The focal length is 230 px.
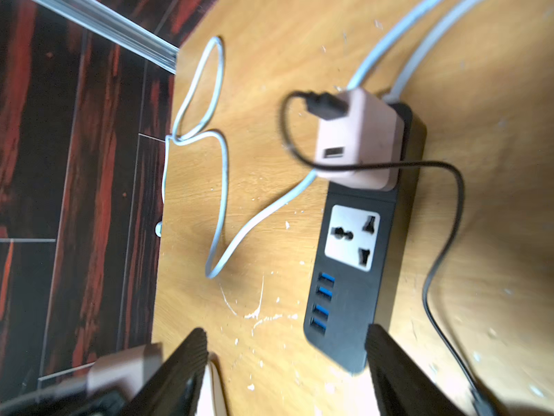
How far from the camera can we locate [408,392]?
62mm

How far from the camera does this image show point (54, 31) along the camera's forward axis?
442 millimetres

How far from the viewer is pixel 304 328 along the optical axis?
0.170 meters

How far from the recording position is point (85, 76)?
0.474 m

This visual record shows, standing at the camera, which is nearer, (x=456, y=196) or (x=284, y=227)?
(x=456, y=196)

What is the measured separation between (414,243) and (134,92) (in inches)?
24.66

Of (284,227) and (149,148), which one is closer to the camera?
(284,227)

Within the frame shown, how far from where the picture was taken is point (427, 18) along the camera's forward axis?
0.521 ft

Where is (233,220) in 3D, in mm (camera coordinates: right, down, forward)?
(-56, 15, 303)

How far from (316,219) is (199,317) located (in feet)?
0.791

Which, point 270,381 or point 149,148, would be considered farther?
point 149,148

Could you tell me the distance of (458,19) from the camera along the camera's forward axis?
0.477ft

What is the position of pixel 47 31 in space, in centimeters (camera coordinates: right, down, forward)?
(-42.6, -30.5, 43.6)

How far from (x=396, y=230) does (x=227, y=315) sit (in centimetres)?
23.2

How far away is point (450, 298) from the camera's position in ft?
0.447

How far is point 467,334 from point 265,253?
0.173 meters

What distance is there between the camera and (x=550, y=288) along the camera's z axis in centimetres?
10.9

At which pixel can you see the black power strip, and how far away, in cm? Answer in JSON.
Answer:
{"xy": [350, 306], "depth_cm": 14.7}
